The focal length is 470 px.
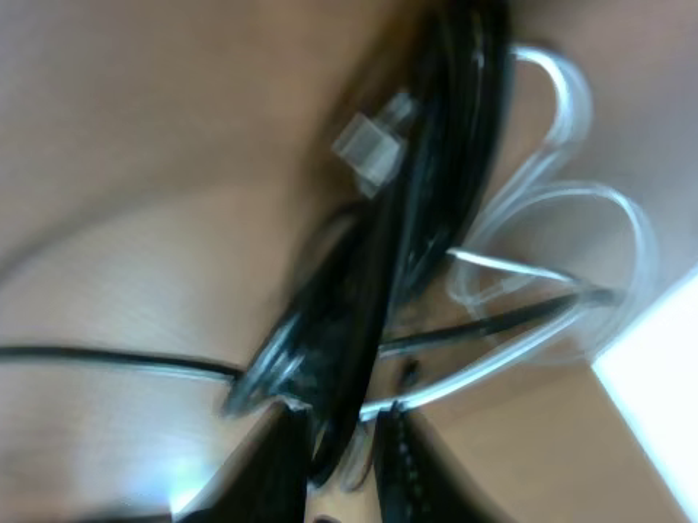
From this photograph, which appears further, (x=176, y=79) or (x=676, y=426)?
(x=676, y=426)

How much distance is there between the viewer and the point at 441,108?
0.133m

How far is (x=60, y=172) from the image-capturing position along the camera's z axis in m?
0.117

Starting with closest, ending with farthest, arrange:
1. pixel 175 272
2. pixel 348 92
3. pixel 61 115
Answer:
pixel 61 115
pixel 348 92
pixel 175 272

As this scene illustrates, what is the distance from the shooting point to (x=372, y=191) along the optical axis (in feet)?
0.540

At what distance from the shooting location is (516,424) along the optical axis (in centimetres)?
94.2

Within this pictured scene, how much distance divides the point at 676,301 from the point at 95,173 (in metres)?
0.718

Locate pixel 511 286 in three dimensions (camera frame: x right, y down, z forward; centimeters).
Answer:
(10.4, 1.6, 30.4)

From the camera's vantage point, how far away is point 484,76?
12.8 cm

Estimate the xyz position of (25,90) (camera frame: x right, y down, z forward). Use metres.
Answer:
(-0.067, -0.035, 0.096)

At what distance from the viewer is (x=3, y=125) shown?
3.98 inches

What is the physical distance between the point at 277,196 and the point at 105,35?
71 mm

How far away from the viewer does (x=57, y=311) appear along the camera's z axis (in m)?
0.169

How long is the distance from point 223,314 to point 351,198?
8.9cm

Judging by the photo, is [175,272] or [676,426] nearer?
[175,272]

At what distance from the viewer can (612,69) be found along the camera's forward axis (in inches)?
6.03

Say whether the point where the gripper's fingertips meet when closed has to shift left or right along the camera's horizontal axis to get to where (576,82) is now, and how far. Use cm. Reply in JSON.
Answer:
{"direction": "right", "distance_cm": 7.5}

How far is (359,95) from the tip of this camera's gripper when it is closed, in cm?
8.5

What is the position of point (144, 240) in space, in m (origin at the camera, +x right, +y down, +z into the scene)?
(-0.066, -0.007, 0.151)

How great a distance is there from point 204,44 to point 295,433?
0.082 metres

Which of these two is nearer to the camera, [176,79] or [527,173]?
[176,79]

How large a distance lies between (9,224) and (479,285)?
0.228 meters

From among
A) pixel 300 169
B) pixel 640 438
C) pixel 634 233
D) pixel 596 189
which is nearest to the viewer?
pixel 300 169

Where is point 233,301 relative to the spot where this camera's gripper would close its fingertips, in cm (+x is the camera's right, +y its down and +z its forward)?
(-4.9, -1.6, 11.2)

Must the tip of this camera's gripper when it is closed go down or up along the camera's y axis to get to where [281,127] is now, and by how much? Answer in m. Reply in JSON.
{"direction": "up", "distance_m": 0.070}

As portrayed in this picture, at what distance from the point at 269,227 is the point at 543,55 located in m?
0.101

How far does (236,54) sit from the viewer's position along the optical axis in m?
0.105
